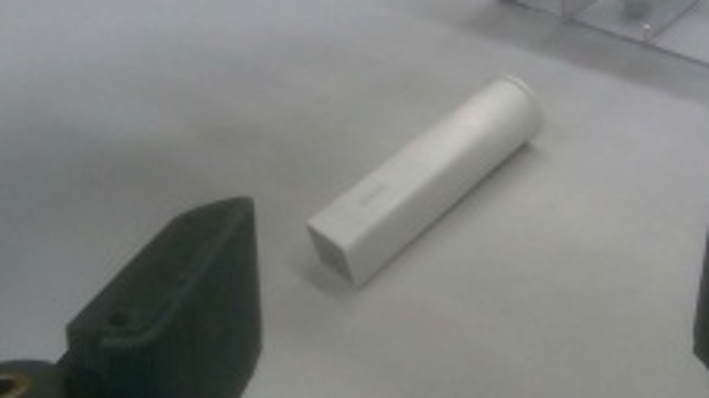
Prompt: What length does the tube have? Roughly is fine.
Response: 4 inches

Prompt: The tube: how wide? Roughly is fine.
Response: 1 inch

